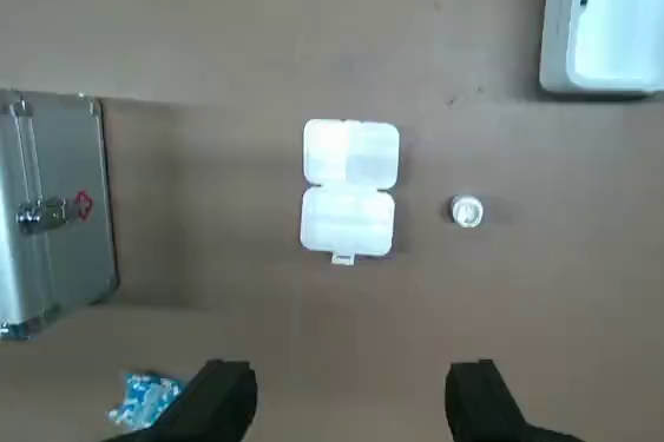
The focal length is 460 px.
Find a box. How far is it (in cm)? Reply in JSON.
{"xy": [348, 187], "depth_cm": 53.9}
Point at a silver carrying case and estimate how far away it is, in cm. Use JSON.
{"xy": [53, 211], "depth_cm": 47.1}
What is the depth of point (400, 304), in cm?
58.1
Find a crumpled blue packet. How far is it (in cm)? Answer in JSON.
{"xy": [142, 397], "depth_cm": 61.2}
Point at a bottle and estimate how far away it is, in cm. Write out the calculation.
Location: (467, 211)
Endpoints: (448, 212), (482, 212)
Apparent size = 482 - 448 = 34 px
Real size ≈ 3.8 cm
Depth = focal length * real size / apparent size = 460 * 3.8 / 34 = 51.4 cm
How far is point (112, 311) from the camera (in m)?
0.616
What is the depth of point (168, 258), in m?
0.592
